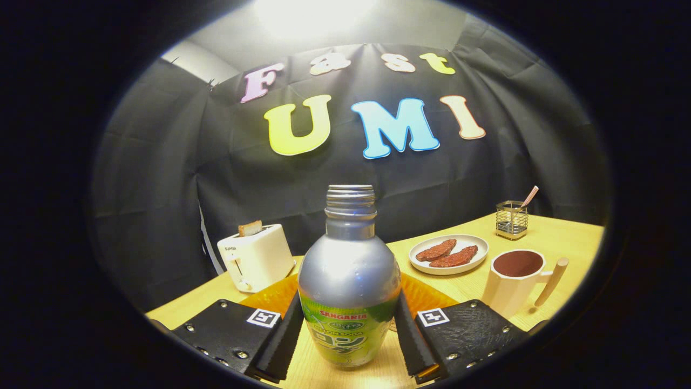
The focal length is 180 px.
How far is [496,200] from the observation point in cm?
63.4

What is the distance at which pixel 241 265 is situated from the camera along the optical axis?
300 mm

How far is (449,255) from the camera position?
14.17 inches

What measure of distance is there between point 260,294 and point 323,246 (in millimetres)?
61

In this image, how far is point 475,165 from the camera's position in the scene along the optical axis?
63.4 centimetres

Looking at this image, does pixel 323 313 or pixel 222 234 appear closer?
pixel 323 313

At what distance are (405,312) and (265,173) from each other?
0.73m

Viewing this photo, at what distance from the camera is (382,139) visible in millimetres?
647

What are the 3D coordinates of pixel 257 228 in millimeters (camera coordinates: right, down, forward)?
(-256, 86, 429)

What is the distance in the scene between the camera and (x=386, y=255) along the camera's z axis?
96mm

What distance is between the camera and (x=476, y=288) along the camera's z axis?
0.22 m

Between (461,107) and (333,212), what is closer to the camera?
(333,212)

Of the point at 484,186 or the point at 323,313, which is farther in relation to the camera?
the point at 484,186

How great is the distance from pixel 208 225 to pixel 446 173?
1.16 m

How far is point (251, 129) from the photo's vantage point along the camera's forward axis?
2.184ft

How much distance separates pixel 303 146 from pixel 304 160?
6.6cm

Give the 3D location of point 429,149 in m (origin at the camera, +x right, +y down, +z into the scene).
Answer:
(0.318, -0.239, 0.641)

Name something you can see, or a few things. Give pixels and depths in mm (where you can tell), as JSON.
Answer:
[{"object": "bottle", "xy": [349, 281], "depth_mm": 80}, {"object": "orange coaster", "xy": [426, 297], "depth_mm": 88}, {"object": "plate", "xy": [449, 254], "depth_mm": 386}, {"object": "wire holder", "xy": [512, 219]}, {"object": "table", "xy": [545, 237]}]
